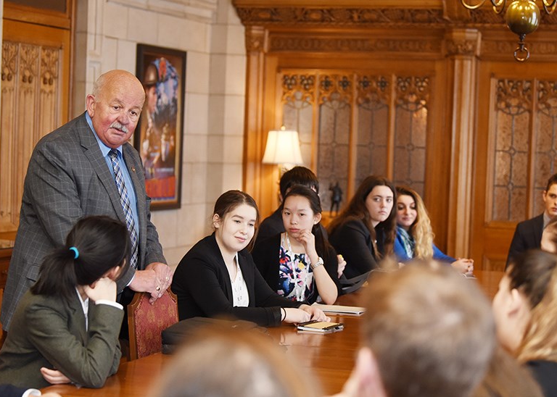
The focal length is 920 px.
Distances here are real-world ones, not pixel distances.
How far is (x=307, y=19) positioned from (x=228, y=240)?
13.3 feet

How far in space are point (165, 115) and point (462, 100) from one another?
2.34 m

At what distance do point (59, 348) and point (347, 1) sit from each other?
5.34 m

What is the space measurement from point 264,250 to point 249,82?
10.9 ft

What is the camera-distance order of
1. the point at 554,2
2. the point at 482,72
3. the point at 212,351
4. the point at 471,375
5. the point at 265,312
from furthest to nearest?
the point at 482,72
the point at 554,2
the point at 265,312
the point at 471,375
the point at 212,351

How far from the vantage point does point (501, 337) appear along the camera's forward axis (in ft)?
6.69

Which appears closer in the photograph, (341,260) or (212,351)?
(212,351)

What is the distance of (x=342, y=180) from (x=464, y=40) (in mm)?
1509

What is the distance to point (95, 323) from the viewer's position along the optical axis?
8.71 ft

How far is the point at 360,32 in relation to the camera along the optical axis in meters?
7.48

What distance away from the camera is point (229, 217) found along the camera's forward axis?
12.3ft

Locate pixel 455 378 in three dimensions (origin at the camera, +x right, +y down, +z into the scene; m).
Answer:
(0.23, 0.24, 1.20)

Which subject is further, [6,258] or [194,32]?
[194,32]

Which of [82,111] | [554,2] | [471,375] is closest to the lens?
[471,375]

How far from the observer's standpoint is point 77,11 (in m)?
6.24

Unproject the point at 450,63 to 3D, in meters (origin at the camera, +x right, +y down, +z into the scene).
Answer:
(1.37, -1.08, 7.28)

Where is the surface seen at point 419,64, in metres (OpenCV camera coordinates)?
(1.14, -1.09, 7.41)

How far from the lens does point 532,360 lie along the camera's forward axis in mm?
1966

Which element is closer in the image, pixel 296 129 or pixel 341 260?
pixel 341 260

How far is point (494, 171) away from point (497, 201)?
242mm

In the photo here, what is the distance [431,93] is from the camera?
7.41m

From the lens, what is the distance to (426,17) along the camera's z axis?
723 cm

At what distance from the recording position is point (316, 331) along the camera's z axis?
360 cm
